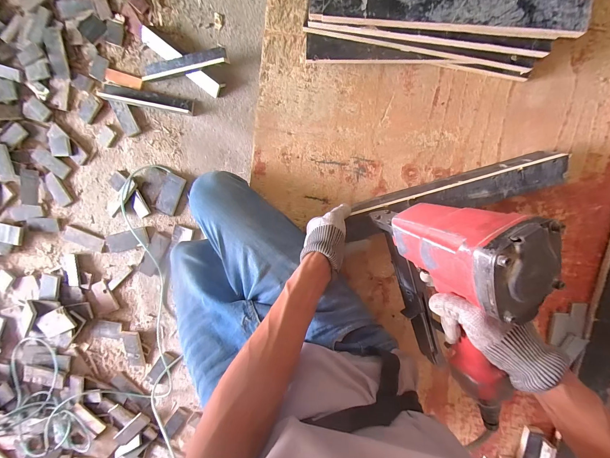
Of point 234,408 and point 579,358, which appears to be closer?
point 234,408

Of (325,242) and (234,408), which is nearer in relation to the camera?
(234,408)

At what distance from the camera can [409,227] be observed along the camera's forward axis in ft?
0.980

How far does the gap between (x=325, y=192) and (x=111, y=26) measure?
135.3 cm

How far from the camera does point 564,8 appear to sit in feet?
1.209

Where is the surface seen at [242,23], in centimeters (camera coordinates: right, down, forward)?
(-26.4, -87.3, 110.7)

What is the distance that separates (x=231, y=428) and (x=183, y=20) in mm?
1458

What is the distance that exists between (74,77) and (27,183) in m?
0.550

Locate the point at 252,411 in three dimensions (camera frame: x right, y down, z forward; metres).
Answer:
(-0.057, 0.196, 0.282)

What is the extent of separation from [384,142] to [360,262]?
23.4 centimetres

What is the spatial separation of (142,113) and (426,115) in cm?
120.9

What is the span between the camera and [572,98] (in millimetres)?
461

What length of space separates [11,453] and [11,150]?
165.2 cm

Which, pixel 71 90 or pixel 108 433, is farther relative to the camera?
pixel 108 433

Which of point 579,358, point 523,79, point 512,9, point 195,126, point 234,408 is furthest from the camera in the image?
point 195,126

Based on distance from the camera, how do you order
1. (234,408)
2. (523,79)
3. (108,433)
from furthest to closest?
1. (108,433)
2. (523,79)
3. (234,408)

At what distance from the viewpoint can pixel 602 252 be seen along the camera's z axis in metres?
0.496

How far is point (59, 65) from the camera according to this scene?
115.0cm

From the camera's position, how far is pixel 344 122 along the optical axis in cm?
48.9

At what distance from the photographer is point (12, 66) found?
117.2 centimetres

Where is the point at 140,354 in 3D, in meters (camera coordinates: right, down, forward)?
(-0.829, 0.630, 1.321)

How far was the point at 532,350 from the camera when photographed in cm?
25.4

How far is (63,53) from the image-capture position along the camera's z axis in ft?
3.782
